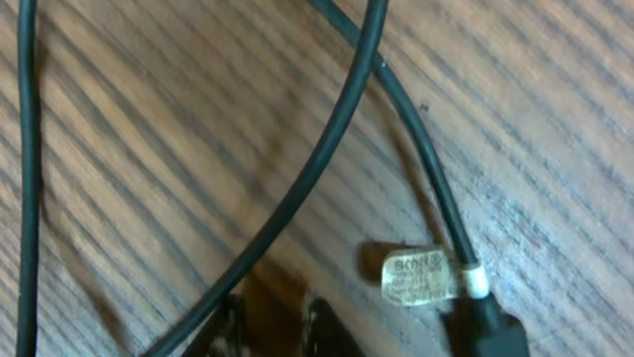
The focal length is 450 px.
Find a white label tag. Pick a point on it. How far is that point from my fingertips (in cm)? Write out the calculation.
Where the fingertips would meet: pixel (275, 319), depth ≈ 9.5 cm
White label tag: pixel (420, 279), depth ≈ 9.6 cm
Forward = object depth - fingertip depth = 9.6 - 9.5 = 0.1 cm
Right of the fingertips ≈ 3.1 cm
Down from the fingertips ≈ -0.8 cm
Total distance = √(forward² + right² + down²) = √(0.1² + 3.1² + (-0.8)²) = 3.2 cm
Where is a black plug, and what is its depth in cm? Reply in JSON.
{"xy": [487, 333], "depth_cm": 9.3}
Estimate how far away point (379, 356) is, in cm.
9.8
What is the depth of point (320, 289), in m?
0.10
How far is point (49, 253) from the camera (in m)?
0.10
